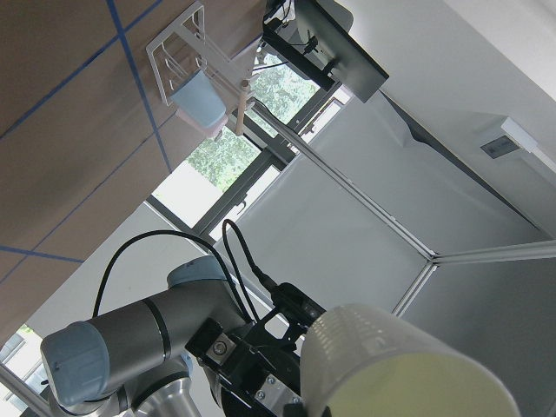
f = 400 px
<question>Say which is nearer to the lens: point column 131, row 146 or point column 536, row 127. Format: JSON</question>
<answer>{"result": "point column 131, row 146"}</answer>
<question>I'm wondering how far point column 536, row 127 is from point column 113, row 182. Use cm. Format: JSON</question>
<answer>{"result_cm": 236}</answer>
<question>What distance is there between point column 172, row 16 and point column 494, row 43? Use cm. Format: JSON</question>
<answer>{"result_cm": 201}</answer>
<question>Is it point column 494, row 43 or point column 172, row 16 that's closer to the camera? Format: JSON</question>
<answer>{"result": "point column 172, row 16"}</answer>
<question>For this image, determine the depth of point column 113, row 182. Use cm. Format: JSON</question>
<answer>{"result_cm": 101}</answer>
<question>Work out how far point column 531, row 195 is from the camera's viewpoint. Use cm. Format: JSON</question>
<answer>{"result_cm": 281}</answer>
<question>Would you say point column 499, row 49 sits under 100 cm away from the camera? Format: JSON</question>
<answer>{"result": false}</answer>
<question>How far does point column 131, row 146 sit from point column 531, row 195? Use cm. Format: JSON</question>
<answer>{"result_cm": 282}</answer>
